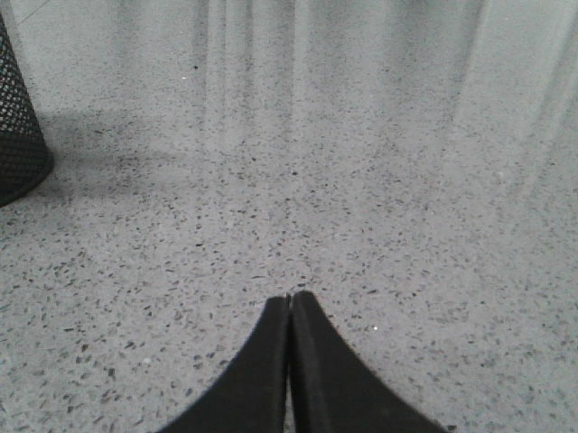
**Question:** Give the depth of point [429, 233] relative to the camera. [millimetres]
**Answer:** 202

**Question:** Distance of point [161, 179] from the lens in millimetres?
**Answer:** 231

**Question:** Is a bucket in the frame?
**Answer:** Yes

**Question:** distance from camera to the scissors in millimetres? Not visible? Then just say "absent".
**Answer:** absent

